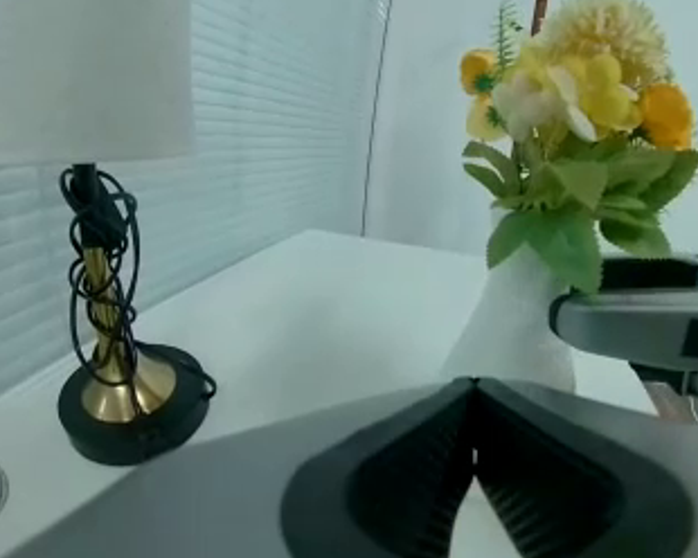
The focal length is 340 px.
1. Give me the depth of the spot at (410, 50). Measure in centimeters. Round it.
93
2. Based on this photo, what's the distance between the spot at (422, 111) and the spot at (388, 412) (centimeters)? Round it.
109
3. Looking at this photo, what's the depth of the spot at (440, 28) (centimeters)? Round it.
86
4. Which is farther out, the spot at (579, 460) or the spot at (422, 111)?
spot at (422, 111)
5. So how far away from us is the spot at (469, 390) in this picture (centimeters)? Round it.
10
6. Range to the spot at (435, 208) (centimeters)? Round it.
111
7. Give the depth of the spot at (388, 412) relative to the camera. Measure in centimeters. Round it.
9
